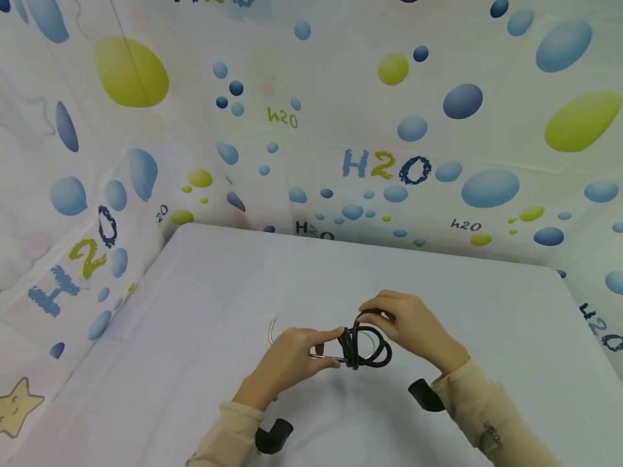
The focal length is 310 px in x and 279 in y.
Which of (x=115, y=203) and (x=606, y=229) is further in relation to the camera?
(x=606, y=229)

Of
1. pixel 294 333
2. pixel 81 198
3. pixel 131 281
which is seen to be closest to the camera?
pixel 294 333

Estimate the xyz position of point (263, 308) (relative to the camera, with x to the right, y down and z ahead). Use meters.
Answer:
(-0.092, 0.163, 0.618)

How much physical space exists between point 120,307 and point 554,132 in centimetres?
92.3

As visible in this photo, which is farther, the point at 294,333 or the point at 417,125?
the point at 417,125

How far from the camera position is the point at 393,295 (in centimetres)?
39.3

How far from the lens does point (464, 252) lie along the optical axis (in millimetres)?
895

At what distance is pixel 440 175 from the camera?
0.69m

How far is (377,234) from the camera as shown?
0.87m

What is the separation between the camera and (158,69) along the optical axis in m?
0.59

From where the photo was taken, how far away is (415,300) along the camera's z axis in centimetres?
38.3

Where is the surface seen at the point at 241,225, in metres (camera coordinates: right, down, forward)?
(-0.189, -0.026, 0.862)

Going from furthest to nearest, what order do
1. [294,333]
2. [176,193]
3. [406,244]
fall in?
[406,244] → [176,193] → [294,333]

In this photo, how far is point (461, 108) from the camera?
557 millimetres

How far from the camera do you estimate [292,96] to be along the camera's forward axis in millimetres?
612

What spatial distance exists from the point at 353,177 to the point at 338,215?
149mm

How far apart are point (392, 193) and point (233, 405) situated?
584mm

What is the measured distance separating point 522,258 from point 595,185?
0.961ft

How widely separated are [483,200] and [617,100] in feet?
0.99

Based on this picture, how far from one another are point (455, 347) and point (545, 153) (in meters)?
0.52

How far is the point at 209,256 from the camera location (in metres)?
0.73

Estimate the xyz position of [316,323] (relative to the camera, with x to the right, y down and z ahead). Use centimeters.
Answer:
(1.1, 19.8, 61.8)

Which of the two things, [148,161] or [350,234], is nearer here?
[148,161]
